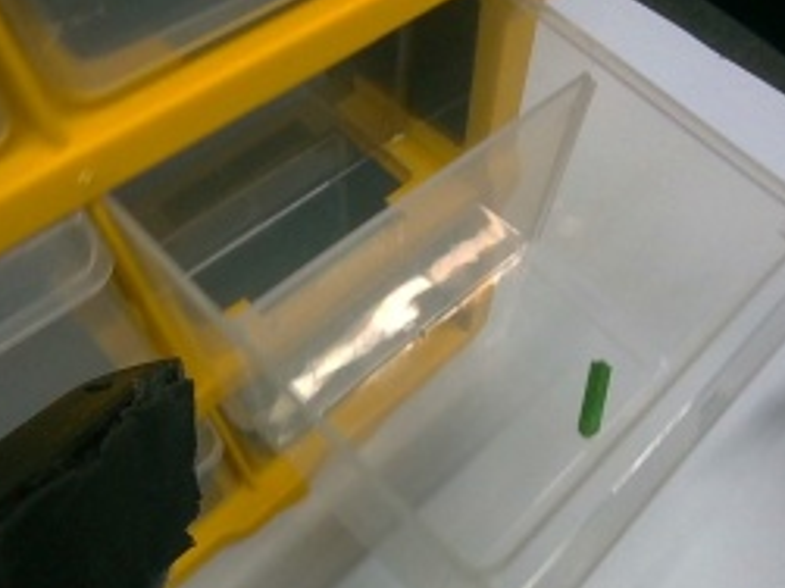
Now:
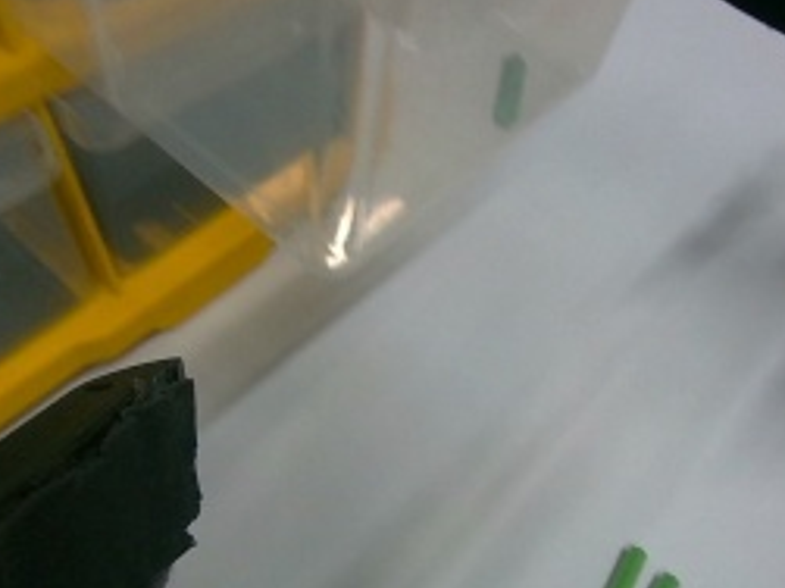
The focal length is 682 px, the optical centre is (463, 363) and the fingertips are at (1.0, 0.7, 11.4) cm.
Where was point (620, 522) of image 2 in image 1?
out of view
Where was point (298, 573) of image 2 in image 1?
out of view
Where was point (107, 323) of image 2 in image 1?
[247, 517]
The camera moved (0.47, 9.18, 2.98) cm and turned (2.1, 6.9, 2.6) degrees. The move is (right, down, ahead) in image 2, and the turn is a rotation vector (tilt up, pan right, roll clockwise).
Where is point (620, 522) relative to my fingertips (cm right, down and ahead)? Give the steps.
Same point in image 1: out of view, so can't triangulate
Estimated depth ≈ 25.6 cm
Right of the camera = (x - centre x) * depth / focal length = (620 - 463) * 25.6 / 682 = 5.9 cm
Down from the camera = (y - centre y) * depth / focal length = (522 - 363) * 25.6 / 682 = 6.0 cm
Offset = (right, down, depth) - fingertips = (5.9, 6.0, 25.6) - (1.0, 0.7, 11.4) = (4.9, 5.3, 14.2) cm
Between the fingers? no
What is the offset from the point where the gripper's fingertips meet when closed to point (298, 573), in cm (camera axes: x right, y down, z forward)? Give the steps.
Same point in image 1: out of view, so can't triangulate
Estimated depth ≈ 22.6 cm
Right of the camera = (x - centre x) * depth / focal length = (298 - 463) * 22.6 / 682 = -5.5 cm
Down from the camera = (y - centre y) * depth / focal length = (573 - 363) * 22.6 / 682 = 7.0 cm
Offset = (right, down, depth) - fingertips = (-5.5, 7.0, 22.6) - (1.0, 0.7, 11.4) = (-6.5, 6.3, 11.2) cm
Between the fingers? no
